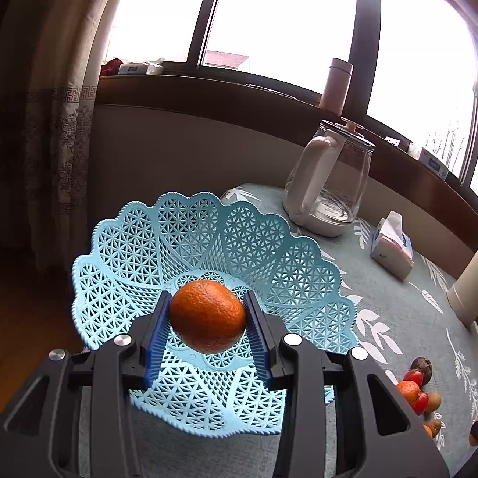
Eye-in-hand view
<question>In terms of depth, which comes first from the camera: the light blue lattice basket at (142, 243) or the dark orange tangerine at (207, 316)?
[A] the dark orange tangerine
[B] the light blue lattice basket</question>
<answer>A</answer>
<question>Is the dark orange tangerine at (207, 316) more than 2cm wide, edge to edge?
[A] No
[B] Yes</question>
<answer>B</answer>
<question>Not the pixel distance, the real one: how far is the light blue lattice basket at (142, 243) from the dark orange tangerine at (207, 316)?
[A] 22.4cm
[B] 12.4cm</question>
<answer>B</answer>
